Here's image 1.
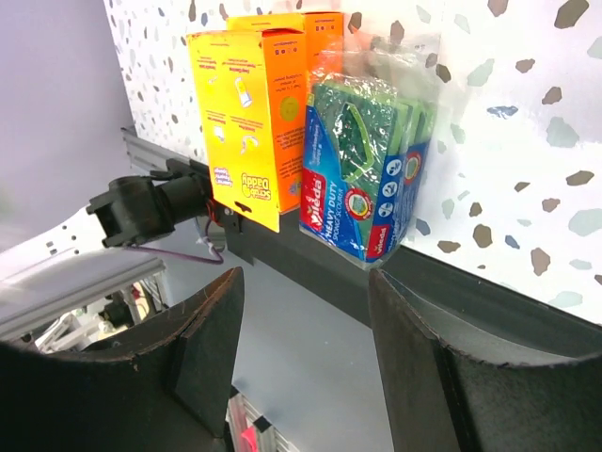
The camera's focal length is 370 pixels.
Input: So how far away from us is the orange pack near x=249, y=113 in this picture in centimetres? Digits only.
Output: 28.1
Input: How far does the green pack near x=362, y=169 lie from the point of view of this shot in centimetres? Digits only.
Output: 25.6
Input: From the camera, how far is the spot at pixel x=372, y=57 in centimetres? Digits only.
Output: 28.5
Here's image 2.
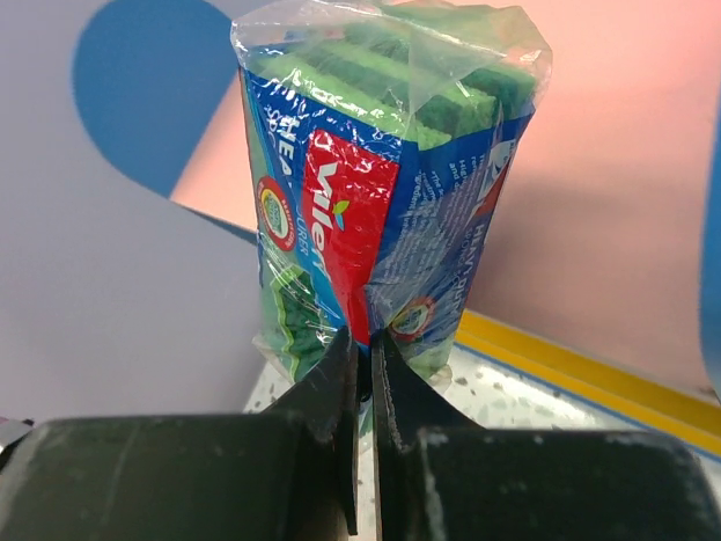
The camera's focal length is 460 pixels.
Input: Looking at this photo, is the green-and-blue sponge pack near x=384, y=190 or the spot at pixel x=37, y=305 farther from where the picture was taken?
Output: spot at pixel x=37, y=305
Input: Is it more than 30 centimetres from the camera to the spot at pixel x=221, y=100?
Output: Yes.
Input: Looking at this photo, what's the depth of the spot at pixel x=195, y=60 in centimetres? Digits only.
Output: 46.9
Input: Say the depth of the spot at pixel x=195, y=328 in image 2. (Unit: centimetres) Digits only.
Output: 86.1
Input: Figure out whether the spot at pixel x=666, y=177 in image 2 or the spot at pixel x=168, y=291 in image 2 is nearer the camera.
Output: spot at pixel x=666, y=177 in image 2
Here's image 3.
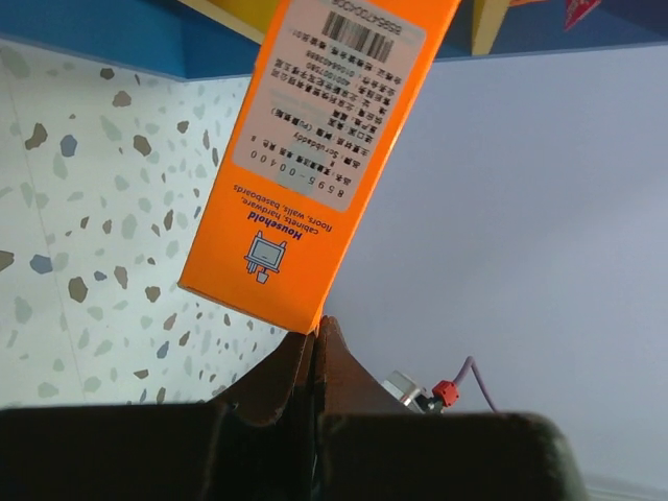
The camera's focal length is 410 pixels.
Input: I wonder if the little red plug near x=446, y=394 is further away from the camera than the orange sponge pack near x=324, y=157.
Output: Yes.
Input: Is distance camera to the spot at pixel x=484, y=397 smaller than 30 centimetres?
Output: No.
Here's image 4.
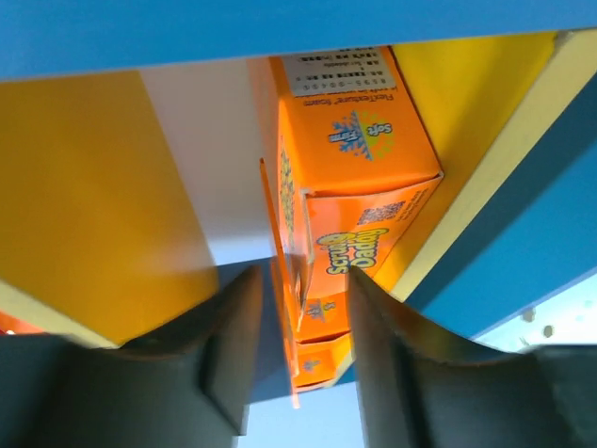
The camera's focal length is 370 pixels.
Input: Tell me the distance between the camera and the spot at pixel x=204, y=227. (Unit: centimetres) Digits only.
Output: 46.4
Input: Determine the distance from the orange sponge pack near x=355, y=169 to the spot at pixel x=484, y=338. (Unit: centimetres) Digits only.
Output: 30.2
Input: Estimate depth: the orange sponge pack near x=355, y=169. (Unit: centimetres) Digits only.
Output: 12.1
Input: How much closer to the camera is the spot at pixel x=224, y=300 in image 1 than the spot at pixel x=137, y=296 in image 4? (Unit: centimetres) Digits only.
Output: 7.9
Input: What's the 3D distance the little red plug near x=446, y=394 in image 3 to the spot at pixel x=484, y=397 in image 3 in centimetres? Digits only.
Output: 48.6
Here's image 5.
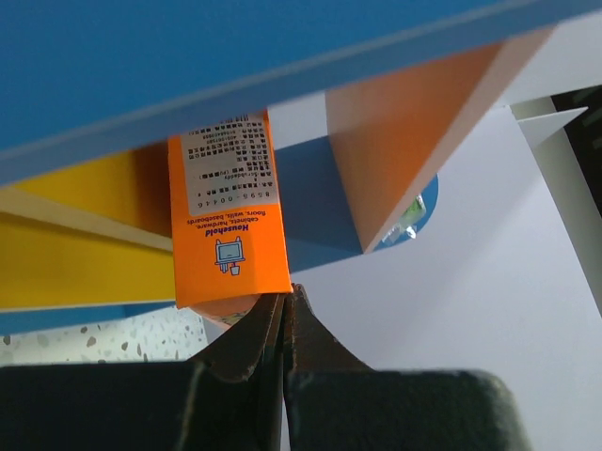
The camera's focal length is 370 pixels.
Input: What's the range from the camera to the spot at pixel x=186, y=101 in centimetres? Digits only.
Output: 7.6
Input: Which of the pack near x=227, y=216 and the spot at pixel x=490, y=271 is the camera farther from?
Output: spot at pixel x=490, y=271
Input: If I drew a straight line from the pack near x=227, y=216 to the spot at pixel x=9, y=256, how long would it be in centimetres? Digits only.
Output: 19.8
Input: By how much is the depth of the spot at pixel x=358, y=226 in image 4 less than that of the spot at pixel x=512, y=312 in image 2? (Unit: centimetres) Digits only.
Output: 4.6
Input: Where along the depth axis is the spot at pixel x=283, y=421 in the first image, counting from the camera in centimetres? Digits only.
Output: 67.4
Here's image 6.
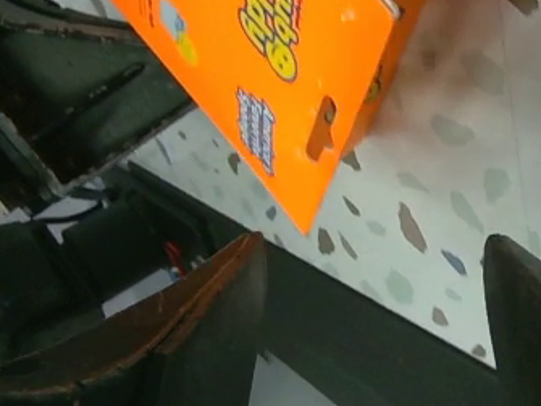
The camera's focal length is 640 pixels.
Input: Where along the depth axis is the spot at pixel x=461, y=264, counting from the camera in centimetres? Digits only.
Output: 21.6
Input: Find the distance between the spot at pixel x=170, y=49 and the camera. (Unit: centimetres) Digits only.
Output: 21.4
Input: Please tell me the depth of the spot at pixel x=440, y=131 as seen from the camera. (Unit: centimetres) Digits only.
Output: 18.9
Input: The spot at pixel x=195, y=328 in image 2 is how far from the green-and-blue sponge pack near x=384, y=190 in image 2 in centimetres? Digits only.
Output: 83.3
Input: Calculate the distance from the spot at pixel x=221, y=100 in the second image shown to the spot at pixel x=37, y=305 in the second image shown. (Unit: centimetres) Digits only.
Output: 46.3
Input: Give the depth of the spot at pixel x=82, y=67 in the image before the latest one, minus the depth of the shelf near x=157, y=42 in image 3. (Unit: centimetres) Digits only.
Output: -25.8
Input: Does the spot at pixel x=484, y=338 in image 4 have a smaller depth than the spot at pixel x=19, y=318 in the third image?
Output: No.
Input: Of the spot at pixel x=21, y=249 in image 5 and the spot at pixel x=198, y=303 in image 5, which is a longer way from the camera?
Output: spot at pixel x=21, y=249 in image 5
